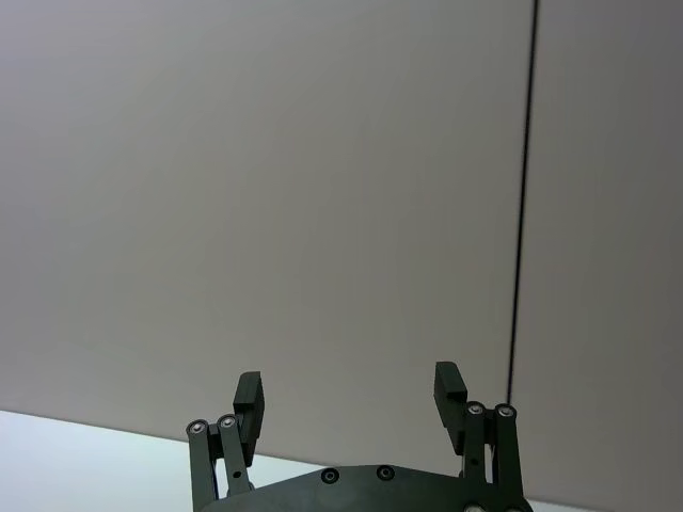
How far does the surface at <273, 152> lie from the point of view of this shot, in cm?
39.2
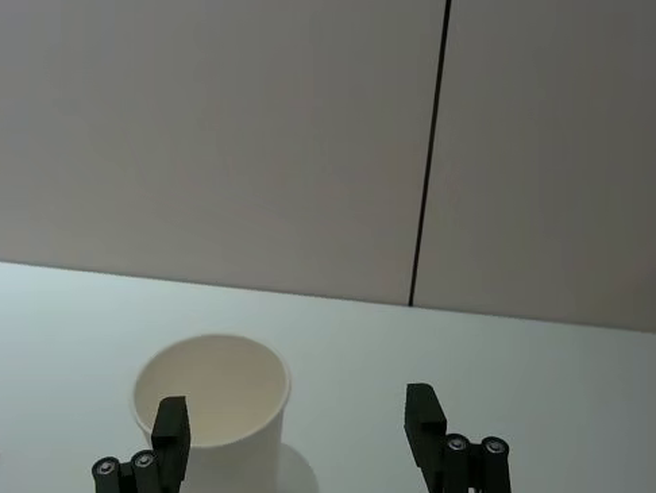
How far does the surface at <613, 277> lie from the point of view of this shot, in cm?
50.2
